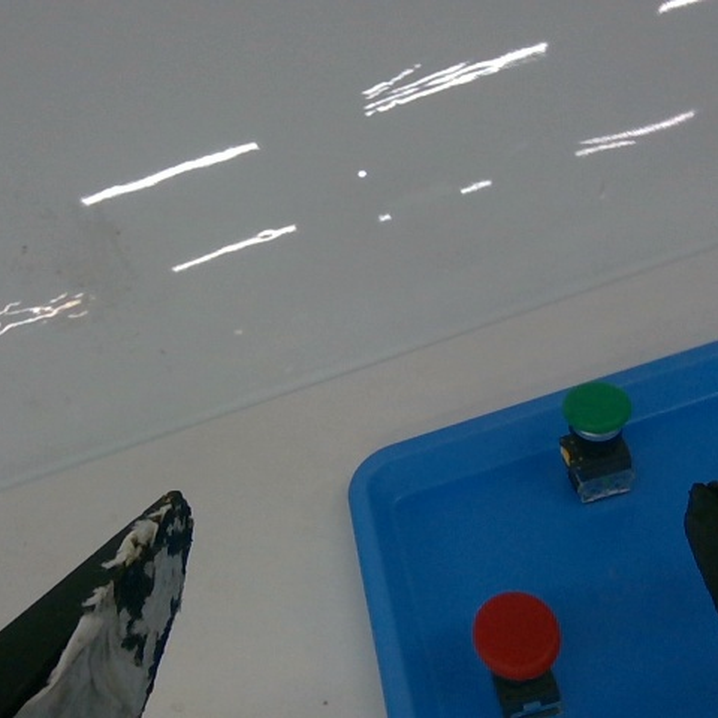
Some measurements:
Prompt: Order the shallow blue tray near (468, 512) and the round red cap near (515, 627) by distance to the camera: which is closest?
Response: round red cap

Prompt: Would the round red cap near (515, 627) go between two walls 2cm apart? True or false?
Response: False.

